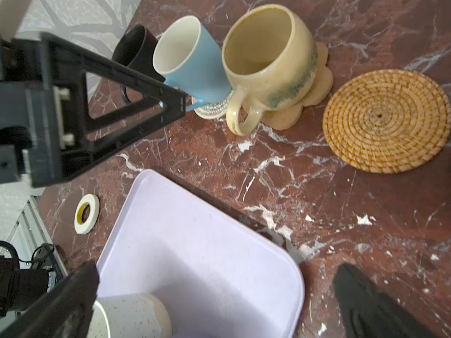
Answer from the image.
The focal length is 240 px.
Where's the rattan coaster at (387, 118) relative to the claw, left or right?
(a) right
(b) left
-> a
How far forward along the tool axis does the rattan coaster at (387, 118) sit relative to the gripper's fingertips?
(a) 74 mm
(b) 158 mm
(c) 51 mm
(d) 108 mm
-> b
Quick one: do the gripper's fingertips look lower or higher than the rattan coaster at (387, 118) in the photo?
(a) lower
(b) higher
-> a
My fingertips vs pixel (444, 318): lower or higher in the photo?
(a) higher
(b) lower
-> a
